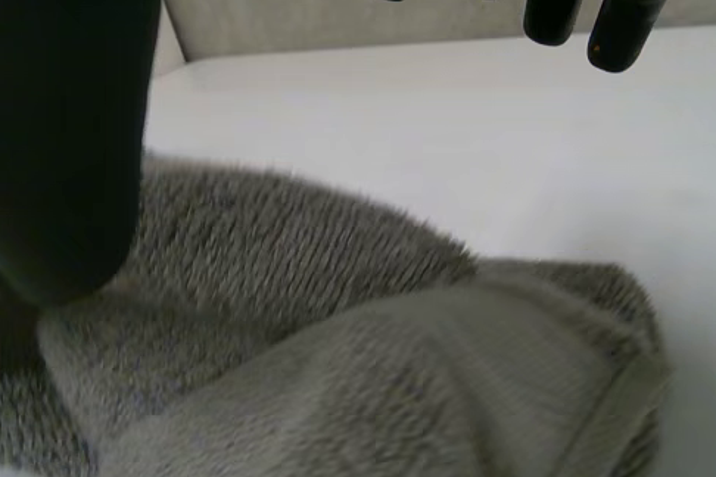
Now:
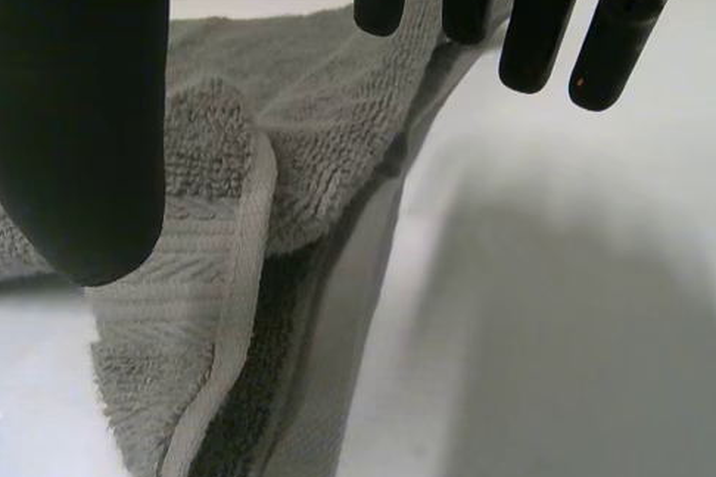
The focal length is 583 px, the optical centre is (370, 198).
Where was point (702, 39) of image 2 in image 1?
out of view
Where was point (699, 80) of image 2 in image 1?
out of view
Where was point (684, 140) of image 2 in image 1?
out of view
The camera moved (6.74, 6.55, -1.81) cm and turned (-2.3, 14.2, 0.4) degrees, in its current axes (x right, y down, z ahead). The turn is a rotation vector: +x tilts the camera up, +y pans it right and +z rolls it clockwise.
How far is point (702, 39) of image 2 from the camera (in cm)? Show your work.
Same point in image 1: out of view, so can't triangulate
Depth: about 42.6 cm
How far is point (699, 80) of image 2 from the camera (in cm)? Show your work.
Same point in image 1: out of view, so can't triangulate
Depth: about 38.2 cm
